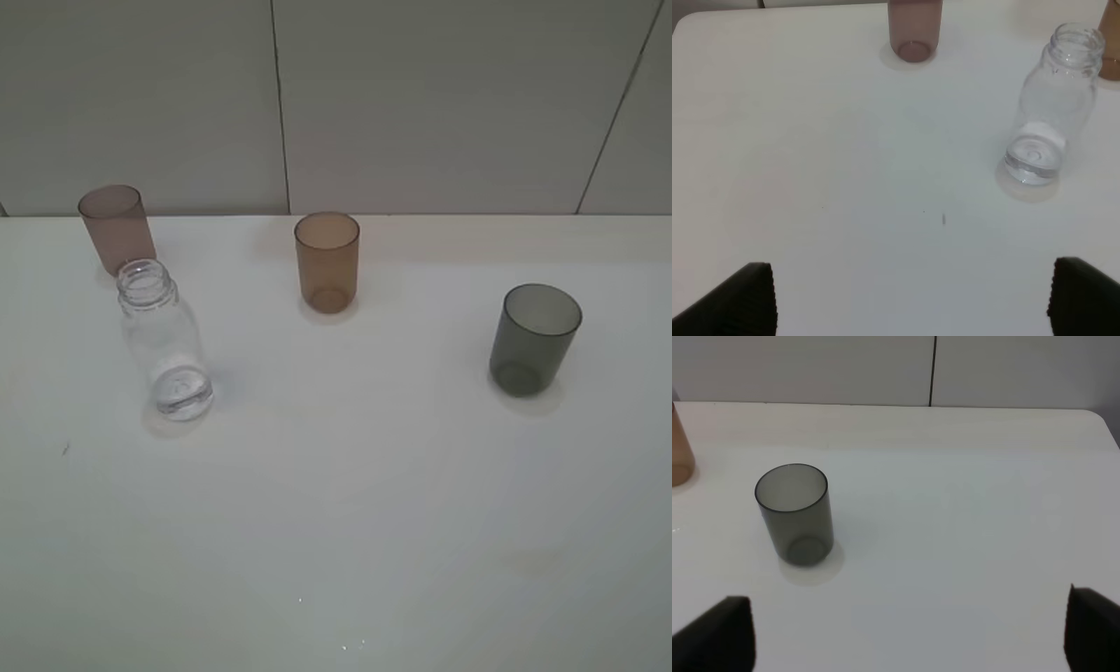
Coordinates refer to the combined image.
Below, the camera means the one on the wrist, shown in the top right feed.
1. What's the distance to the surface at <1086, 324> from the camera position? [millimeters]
97mm
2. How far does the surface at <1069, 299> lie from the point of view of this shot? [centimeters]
10.4cm
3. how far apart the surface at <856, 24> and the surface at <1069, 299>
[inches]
20.4in
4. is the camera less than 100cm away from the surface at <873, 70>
yep
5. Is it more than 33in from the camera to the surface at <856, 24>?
nope
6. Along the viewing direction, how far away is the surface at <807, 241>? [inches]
14.1in
